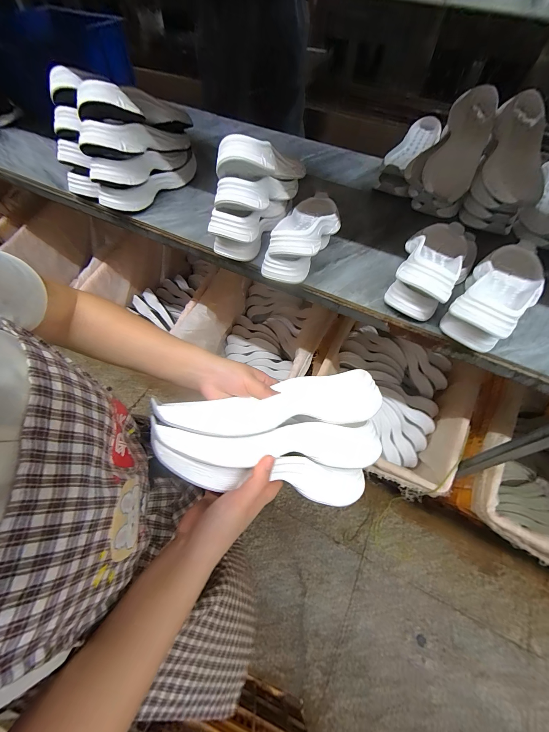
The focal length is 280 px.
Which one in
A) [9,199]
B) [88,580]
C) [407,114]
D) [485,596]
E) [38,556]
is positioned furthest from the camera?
[407,114]

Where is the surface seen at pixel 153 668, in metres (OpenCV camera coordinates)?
(-0.098, 0.244, 0.227)

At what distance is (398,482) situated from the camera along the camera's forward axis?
0.836 m

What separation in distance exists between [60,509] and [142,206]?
0.707 metres

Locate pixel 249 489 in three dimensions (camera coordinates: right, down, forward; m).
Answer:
(-0.025, 0.123, 0.280)

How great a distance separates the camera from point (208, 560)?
0.841ft

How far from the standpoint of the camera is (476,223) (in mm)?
664

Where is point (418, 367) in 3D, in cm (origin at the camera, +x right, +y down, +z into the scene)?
(57.0, 0.7, 111.2)

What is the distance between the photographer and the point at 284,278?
53.3 cm

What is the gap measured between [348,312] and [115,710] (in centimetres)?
58.0

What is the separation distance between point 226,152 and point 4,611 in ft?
1.828

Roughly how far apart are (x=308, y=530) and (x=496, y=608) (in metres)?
0.742

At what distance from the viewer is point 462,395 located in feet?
3.354

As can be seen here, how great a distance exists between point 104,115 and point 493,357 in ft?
2.764

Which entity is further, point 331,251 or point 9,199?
point 9,199

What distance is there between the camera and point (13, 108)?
0.910m

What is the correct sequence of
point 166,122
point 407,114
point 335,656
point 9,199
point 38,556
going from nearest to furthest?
point 38,556
point 166,122
point 335,656
point 9,199
point 407,114

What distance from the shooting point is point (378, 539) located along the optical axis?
1.151 meters

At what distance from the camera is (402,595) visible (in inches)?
41.94

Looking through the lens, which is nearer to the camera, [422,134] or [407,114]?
[422,134]

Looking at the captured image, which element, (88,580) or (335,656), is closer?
(88,580)

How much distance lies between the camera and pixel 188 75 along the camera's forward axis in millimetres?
1670

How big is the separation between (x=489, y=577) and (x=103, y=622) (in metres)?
1.434
